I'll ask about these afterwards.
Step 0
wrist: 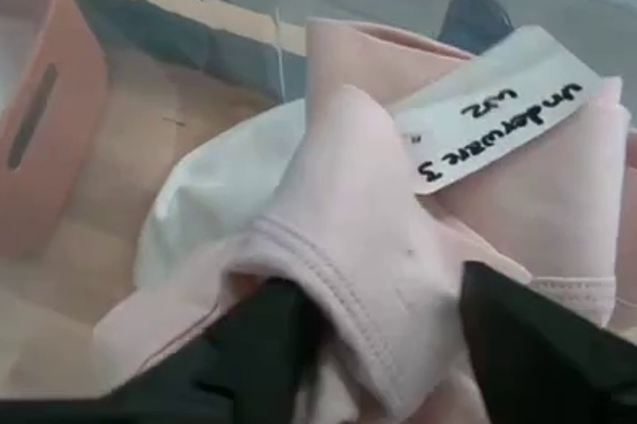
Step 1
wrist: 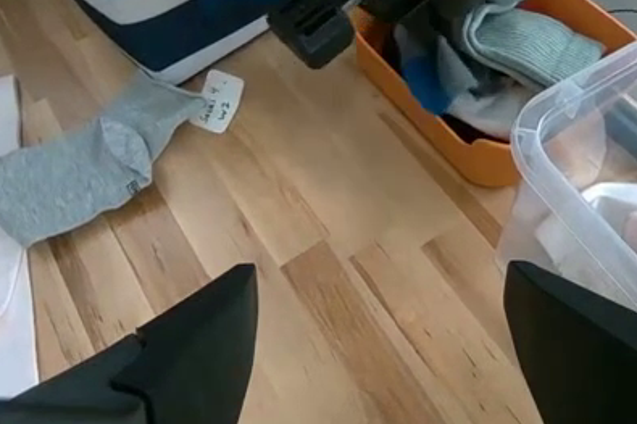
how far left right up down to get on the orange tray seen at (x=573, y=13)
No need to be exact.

Right 161 millimeters and up 46 millimeters.

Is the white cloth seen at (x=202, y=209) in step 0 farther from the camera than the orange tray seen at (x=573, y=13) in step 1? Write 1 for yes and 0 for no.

0

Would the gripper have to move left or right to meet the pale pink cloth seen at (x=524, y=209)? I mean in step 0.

Right.

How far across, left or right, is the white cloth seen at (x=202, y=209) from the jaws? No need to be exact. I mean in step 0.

Left 72 millimeters.

